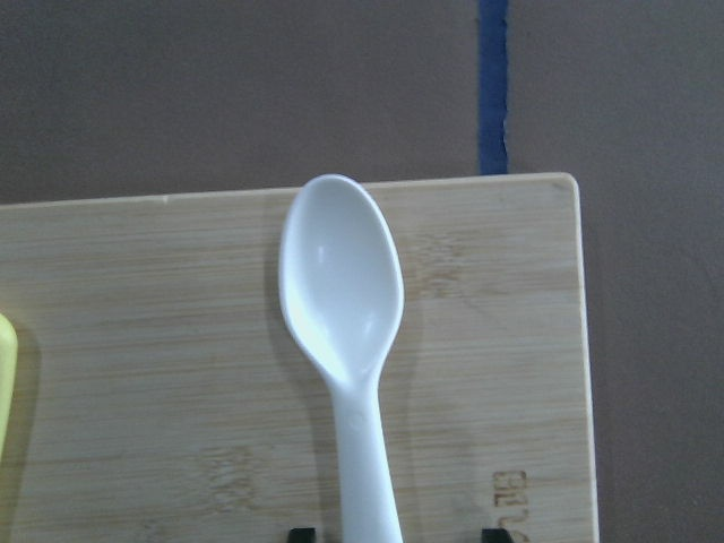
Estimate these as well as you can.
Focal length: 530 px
* **the spot at (412, 86) distance from viewpoint (millimeters):** 166
* **the spot at (416, 221) observed depth (millimeters):** 150
* **range to the spot at (480, 25) (millimeters):** 167
* **the spot at (339, 298) camera depth (millimeters):** 142
* **the spot at (686, 522) depth (from camera) (millimeters):** 168
